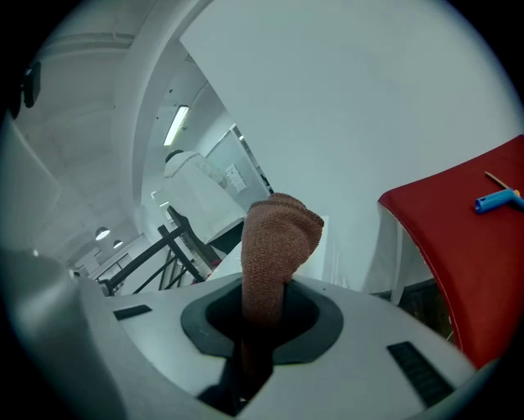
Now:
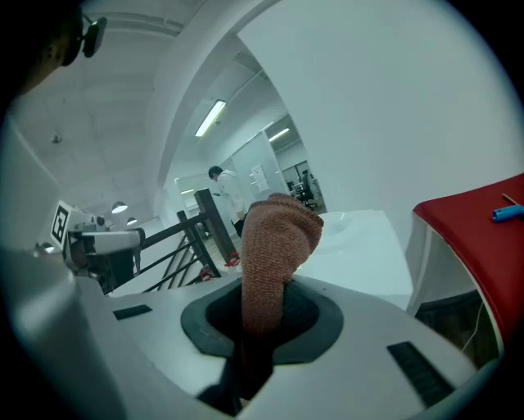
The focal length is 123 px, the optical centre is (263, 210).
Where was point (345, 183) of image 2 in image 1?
[295, 184]
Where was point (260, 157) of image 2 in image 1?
[233, 156]
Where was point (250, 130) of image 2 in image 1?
[219, 131]
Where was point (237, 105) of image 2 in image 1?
[200, 107]
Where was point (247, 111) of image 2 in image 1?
[213, 112]
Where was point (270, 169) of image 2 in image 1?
[244, 167]
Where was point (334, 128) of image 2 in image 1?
[273, 126]
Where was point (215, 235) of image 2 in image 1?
[196, 247]
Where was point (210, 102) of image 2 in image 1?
[173, 109]
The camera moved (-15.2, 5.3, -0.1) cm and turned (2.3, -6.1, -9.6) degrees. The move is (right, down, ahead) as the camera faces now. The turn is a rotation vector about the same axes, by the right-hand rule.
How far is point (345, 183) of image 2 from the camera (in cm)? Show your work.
Same point in image 1: (295, 184)
Lens distortion: too large to triangulate
Estimated depth ≈ 44.1 cm
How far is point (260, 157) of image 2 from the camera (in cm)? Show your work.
Same point in image 1: (233, 156)
Lens distortion: small
Corrected for the turn = (233, 156) rotated by (-2.3, 6.1, 9.6) degrees = (256, 160)
Parallax in x = 256 - 260 = -4 px, too small to triangulate
Estimated depth ≈ 283.1 cm
